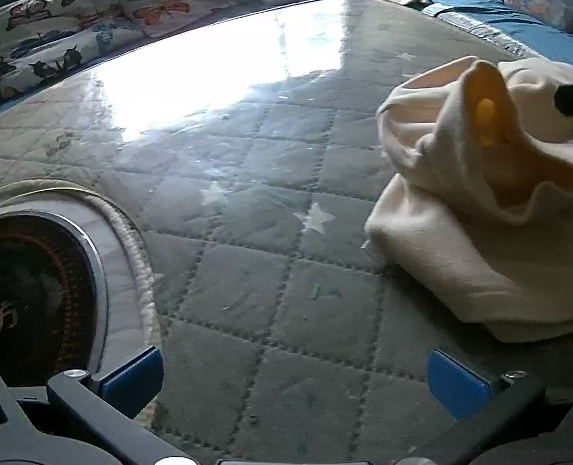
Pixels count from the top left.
Query: Quick one: depth of pixel (403, 277)?
Result: approximately 0.225 metres
Query: Which sits closer to the camera, pixel (3, 268) or pixel (571, 19), in this frame?
Result: pixel (3, 268)
Query: What's the distance from my viewpoint to pixel (396, 422)?
Result: approximately 0.172 metres
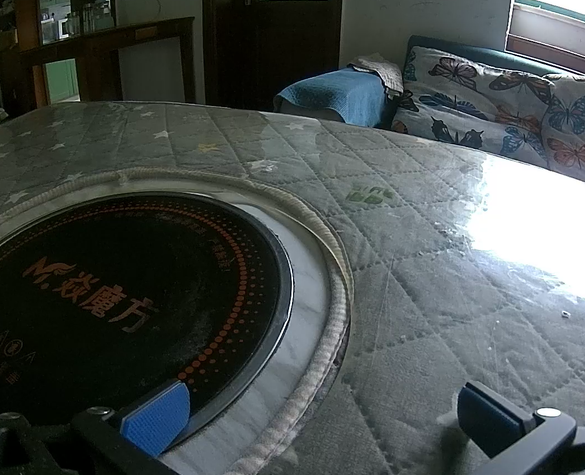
Query: Quick one: depth of pixel (372, 400)?
Result: approximately 0.148 metres
Query: Which sits closer to the camera, pixel (435, 247) or pixel (513, 348), in this frame?
Result: pixel (513, 348)
Query: What's the distance from my viewpoint to pixel (252, 137)?
Result: approximately 0.416 metres
